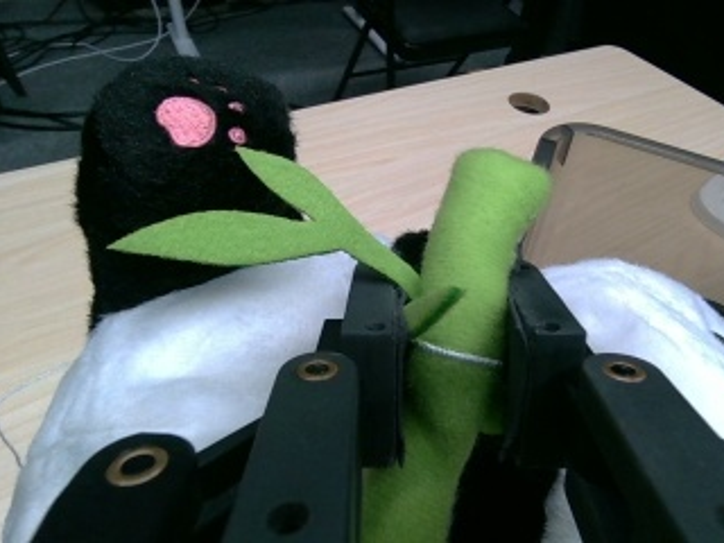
- excess range of point (46,41) relative to point (388,408): 1.772 meters
- deeper object, point (240,306) vs point (354,335): point (240,306)
- point (168,369) depth (from camera): 0.091 meters
- nearest pick (point (695,46), point (1,195)): point (1,195)
- distance point (240,306) to point (388,408): 0.039 meters
- point (168,369) ↔ point (695,46) distance: 1.513 meters
- point (354,335) distance from point (46,41): 2.259 meters
